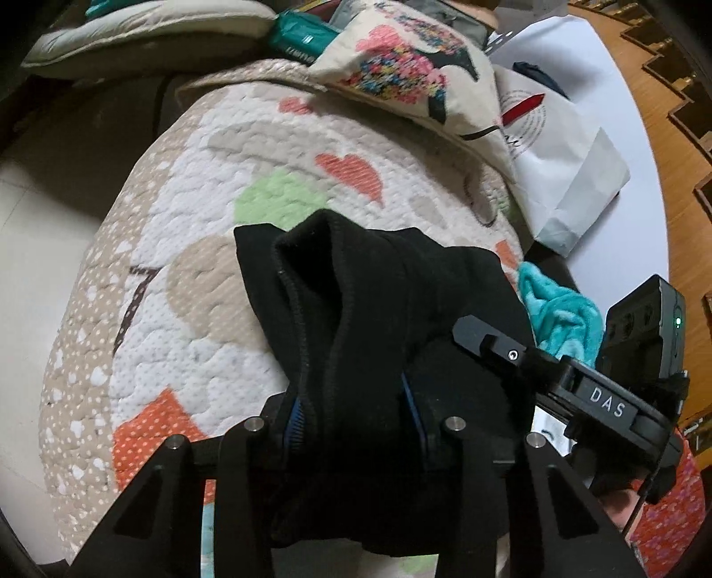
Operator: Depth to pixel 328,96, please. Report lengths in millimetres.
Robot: Approximately 313 mm.
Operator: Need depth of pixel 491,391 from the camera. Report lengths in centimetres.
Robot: Maybe 12.8 cm.
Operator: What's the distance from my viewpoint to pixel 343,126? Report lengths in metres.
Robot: Approximately 0.311 m.
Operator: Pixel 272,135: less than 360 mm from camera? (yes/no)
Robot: Yes.
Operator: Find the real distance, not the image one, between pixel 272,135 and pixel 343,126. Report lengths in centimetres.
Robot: ~11.3 cm
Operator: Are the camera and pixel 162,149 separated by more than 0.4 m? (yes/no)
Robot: No.
